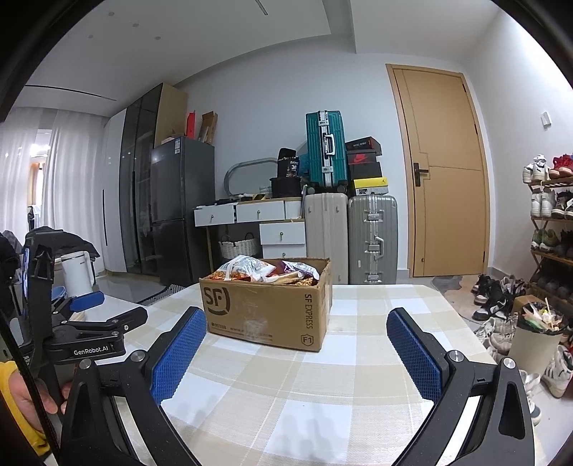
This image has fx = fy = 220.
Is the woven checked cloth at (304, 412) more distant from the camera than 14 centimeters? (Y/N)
Y
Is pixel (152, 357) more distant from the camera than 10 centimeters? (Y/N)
N
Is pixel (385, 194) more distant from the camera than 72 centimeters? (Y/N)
Y
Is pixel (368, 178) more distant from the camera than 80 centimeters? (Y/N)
Y
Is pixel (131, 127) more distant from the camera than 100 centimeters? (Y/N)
Y
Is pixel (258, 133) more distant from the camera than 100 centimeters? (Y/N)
Y
